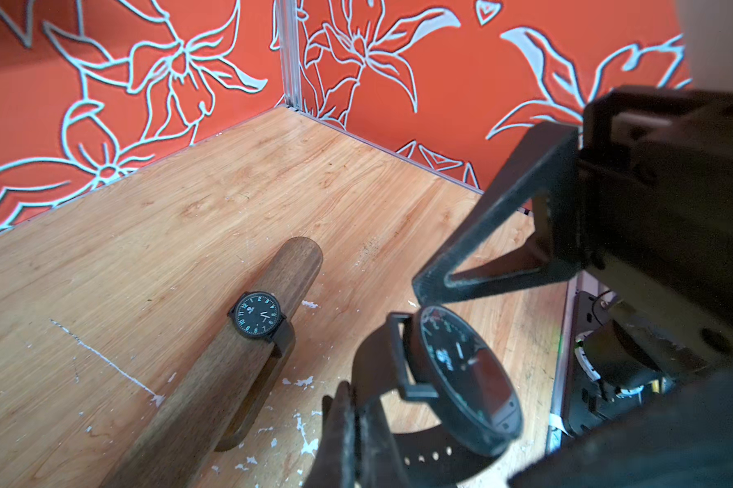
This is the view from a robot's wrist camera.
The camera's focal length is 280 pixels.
Along the gripper's pointing direction, the stand at (230, 370) lies ahead of the fingertips by 9.1 cm.
Relative to the jaws, the side-to-side position of the stand at (230, 370) is 10.1 cm left.
